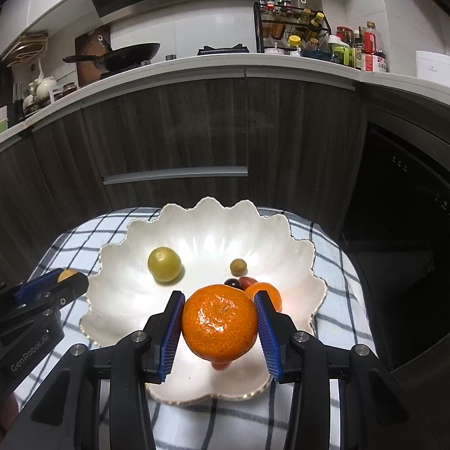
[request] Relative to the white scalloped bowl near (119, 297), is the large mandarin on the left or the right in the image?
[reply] right
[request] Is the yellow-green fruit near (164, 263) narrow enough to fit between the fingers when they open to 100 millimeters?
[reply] Yes.
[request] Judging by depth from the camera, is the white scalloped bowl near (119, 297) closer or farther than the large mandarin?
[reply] farther
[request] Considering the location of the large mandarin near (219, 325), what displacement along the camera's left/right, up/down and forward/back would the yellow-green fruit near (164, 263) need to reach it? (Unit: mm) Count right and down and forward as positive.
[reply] 72, 7, -182
